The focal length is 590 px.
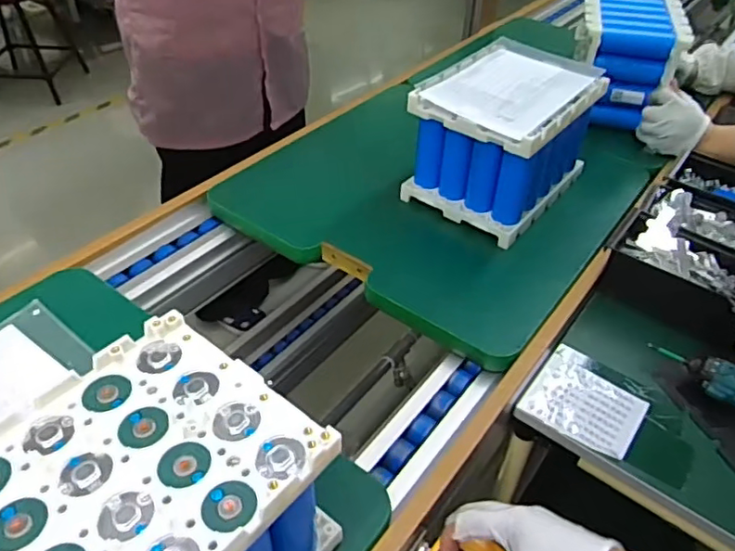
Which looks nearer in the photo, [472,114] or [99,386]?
[99,386]

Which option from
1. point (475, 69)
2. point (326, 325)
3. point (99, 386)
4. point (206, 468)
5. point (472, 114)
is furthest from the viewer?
point (326, 325)

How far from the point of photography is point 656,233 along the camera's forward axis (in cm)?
78.2

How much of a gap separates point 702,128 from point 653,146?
0.254 feet

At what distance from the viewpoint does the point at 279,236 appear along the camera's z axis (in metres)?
0.84

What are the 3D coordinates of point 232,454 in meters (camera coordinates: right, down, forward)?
(-0.087, 0.116, 0.389)

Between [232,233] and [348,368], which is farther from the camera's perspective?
[348,368]

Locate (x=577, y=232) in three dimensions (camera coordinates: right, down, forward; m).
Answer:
(0.298, -0.061, 0.834)

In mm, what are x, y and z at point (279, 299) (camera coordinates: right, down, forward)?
(-271, 73, 1851)

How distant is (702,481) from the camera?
577 mm

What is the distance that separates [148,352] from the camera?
0.45m

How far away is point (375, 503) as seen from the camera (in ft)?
1.71

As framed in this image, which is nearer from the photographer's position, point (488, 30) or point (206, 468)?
point (206, 468)

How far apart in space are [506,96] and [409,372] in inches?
27.82

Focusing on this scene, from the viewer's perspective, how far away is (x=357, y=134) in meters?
1.03

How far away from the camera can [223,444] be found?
1.292 feet

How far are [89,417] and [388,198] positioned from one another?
1.813ft

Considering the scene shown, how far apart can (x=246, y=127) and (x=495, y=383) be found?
97.1 cm

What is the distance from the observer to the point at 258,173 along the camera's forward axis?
0.93 meters

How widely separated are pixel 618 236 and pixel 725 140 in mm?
396

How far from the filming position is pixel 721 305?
690mm

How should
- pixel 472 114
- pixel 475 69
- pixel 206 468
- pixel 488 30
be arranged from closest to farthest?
pixel 206 468, pixel 472 114, pixel 475 69, pixel 488 30

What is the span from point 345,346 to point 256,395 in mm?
856
